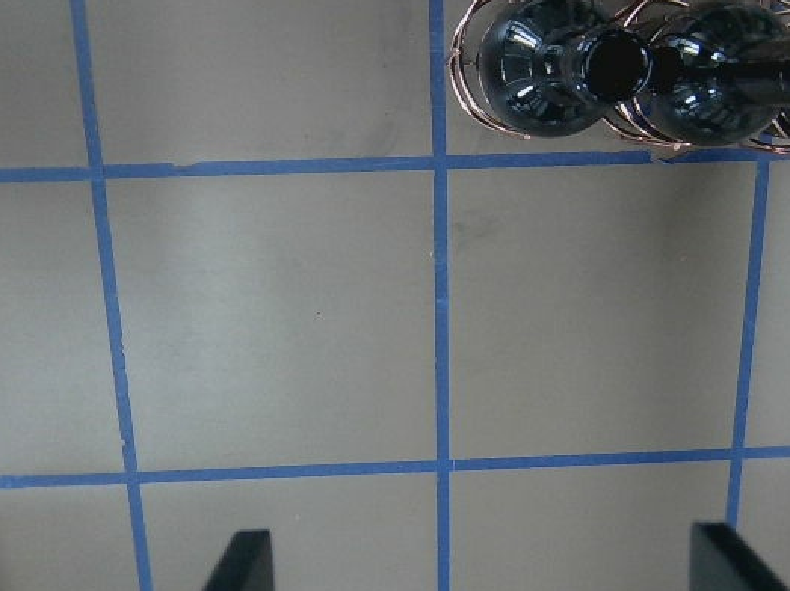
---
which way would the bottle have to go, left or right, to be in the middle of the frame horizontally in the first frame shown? Left.
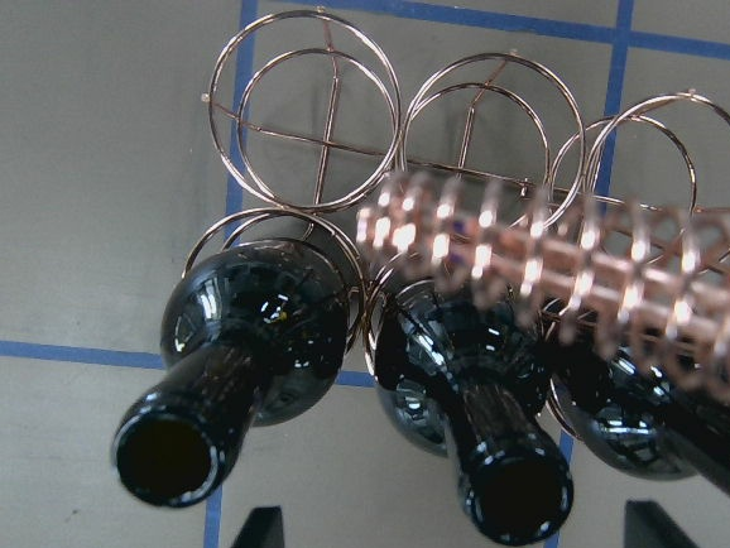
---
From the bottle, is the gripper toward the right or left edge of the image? Right.
